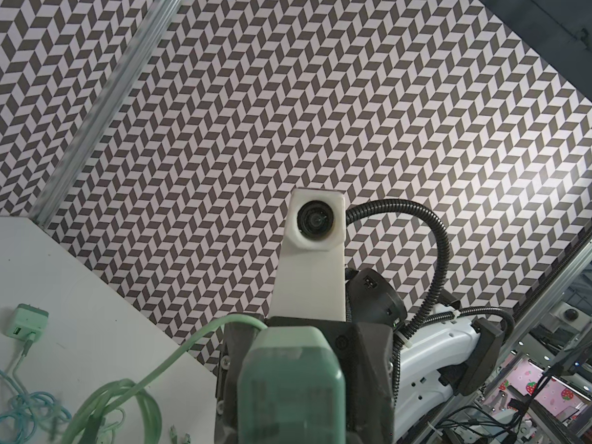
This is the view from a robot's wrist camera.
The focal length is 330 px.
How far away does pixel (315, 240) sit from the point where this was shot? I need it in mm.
192mm
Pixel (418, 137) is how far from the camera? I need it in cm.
76.4cm
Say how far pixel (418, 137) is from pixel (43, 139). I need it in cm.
80.2cm
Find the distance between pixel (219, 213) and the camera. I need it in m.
0.780m
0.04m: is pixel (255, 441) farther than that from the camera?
yes
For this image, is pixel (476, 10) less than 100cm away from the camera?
yes
